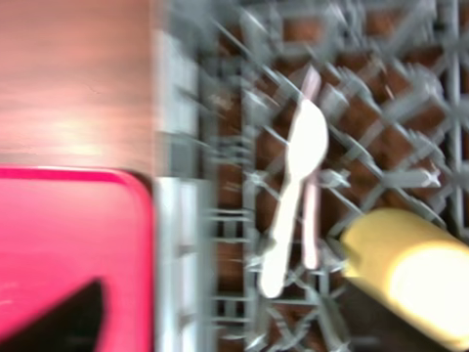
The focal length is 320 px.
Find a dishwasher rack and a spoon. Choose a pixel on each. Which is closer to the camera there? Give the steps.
Dishwasher rack: pixel (209, 318), depth ≈ 27.7 cm
Spoon: pixel (307, 147), depth ≈ 23.4 cm
Comparison: 23.4 < 27.7
Answer: spoon
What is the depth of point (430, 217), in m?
0.247
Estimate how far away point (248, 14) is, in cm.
28.2
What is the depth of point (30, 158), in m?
0.342
